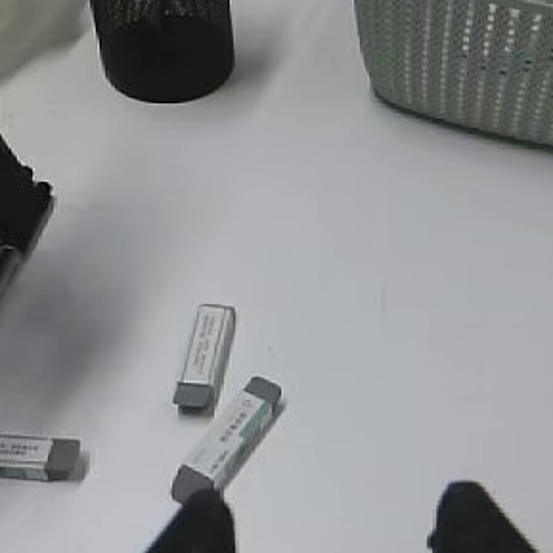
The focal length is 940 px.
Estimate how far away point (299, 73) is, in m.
0.539
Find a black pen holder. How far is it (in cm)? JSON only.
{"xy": [157, 8], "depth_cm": 48.3}
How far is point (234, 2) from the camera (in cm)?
58.1
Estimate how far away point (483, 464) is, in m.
0.382
